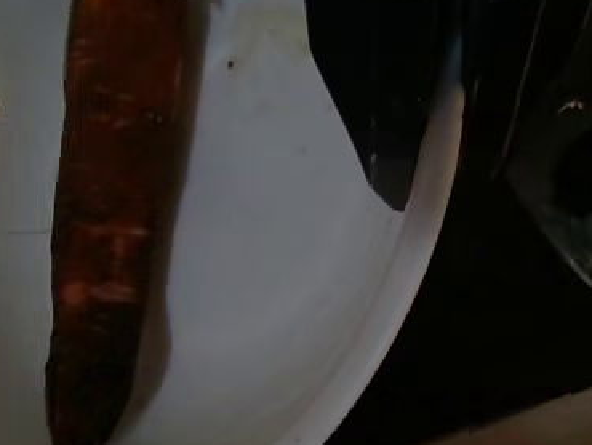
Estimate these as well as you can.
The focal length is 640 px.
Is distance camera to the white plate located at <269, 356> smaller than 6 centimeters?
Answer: Nope
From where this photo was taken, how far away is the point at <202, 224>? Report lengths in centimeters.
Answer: 14.4 centimeters
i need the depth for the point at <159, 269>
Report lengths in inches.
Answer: 5.9 inches
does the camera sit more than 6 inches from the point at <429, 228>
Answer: Nope
